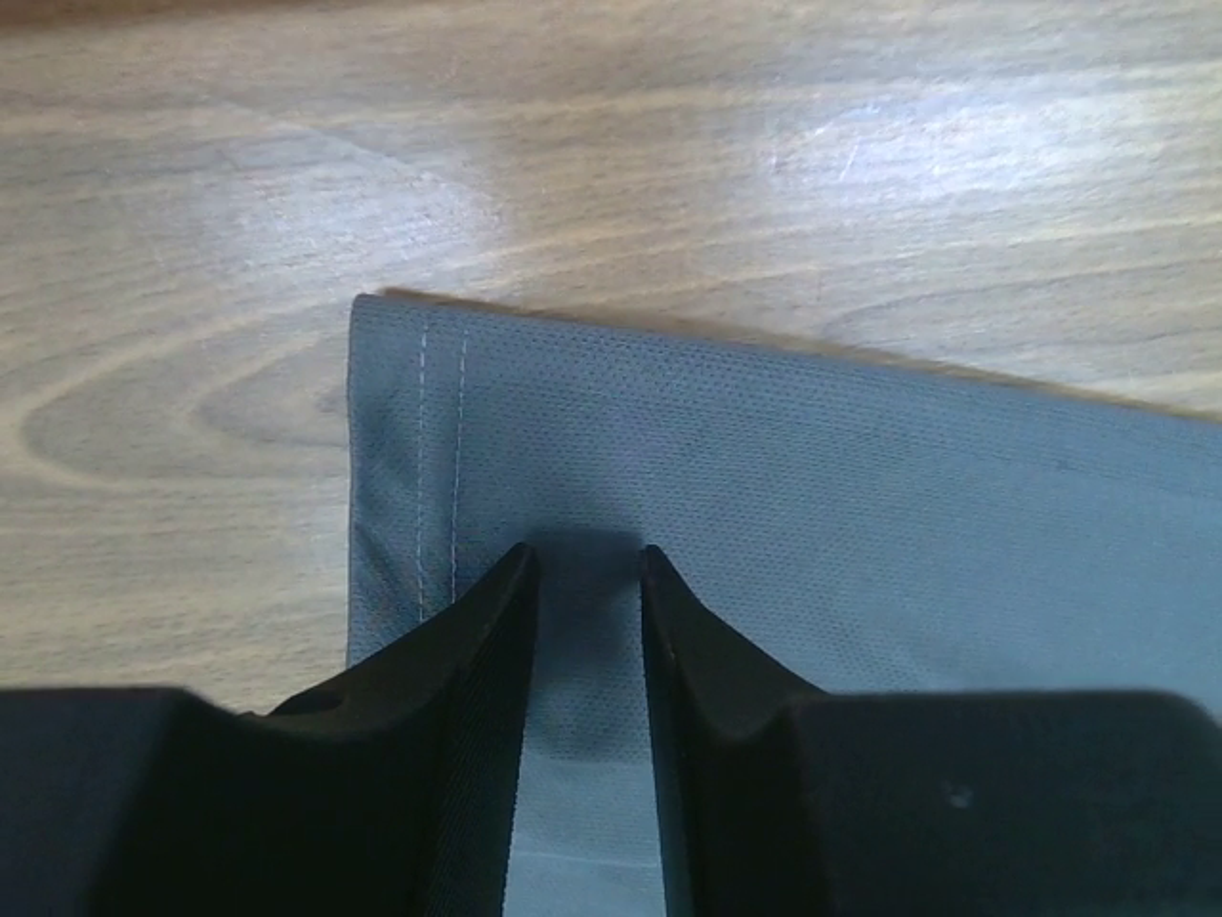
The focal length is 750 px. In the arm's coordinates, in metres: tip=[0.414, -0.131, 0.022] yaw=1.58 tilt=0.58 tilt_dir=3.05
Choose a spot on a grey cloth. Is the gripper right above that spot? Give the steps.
Grey cloth: at (905, 530)
Going straight down, the gripper lands at: (583, 555)
Offset right in the image: about 0.066 m
Offset up in the image: about 0.004 m
Image right, in the arm's axes = (cos(yaw), sin(yaw)) = (cos(1.58), sin(1.58)) = (-0.009, 1.000)
Image up, in the arm's axes = (-sin(yaw), cos(yaw)) = (-1.000, -0.009)
Move = offset right * image right + offset up * image up = 0.066 * (-0.009, 1.000) + 0.004 * (-1.000, -0.009) = (-0.005, 0.066) m
Goal = tip + move = (0.414, -0.131) + (-0.005, 0.066) = (0.409, -0.065) m
Length of the move = sqrt((-0.005)^2 + 0.066^2) = 0.066 m
Lined up (within 0.02 m)? 0.066 >= 0.02, so no
